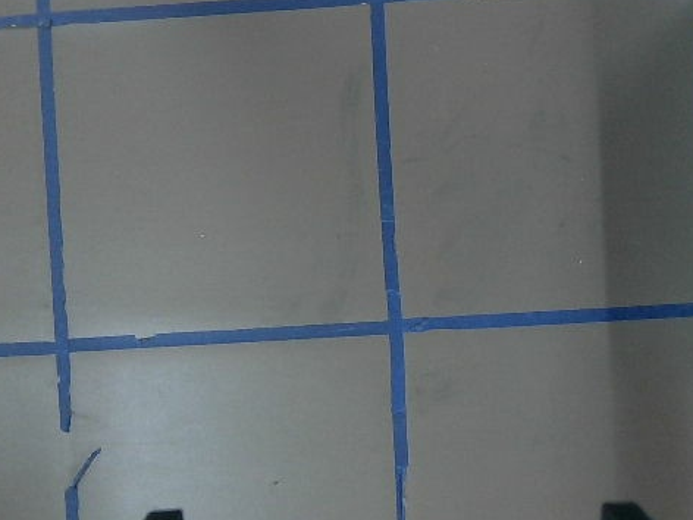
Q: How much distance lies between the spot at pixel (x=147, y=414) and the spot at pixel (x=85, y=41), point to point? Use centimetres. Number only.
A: 28
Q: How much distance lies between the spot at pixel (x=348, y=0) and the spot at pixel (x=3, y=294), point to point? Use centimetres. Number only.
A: 33
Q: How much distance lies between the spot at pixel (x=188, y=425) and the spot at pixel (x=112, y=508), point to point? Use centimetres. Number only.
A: 9
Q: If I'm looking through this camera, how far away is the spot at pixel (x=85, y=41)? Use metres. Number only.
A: 0.50
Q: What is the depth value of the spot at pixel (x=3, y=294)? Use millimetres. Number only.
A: 503
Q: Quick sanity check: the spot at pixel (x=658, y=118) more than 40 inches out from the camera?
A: No
